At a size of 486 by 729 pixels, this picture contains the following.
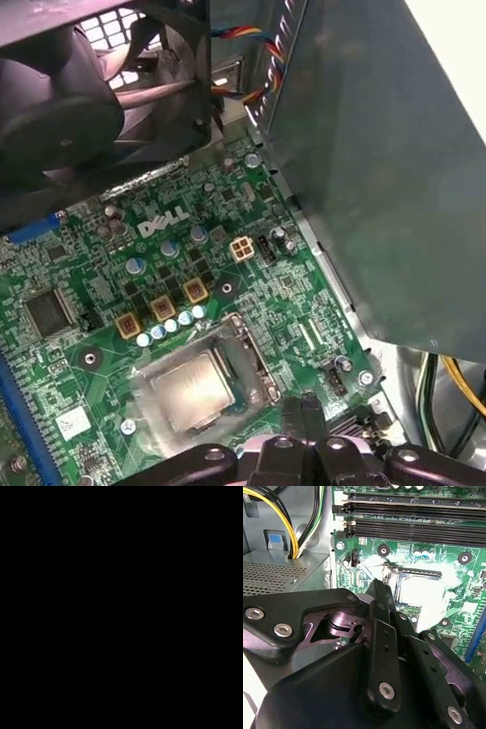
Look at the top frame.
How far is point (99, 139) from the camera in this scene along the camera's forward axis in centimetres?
13.4

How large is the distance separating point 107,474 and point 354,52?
0.690 feet

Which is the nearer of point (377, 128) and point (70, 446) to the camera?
point (377, 128)

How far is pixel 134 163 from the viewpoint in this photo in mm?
172

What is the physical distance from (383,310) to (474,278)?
0.263 ft

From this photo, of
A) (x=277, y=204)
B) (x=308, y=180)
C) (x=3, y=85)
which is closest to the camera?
(x=3, y=85)

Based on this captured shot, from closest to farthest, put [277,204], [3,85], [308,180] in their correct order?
[3,85]
[308,180]
[277,204]

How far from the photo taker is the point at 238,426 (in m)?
0.208

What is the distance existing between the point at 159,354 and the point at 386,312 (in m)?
0.113

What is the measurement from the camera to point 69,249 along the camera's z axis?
0.217 meters

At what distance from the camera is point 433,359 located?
0.207 meters

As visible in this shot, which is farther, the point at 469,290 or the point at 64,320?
the point at 64,320

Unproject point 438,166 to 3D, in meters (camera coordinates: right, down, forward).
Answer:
(0.052, -0.020, 0.106)

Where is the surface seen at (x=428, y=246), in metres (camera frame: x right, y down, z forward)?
(0.059, 0.001, 0.128)

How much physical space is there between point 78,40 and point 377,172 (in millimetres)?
99

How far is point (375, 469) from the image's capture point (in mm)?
96

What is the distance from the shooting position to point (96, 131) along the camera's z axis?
5.12 inches

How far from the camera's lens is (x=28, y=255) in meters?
0.215

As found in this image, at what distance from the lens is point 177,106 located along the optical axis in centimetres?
15.3

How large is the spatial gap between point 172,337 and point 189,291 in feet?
0.082

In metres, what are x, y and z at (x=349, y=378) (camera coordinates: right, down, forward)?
(0.056, 0.072, 0.215)

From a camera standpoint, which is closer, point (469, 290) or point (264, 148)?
point (469, 290)
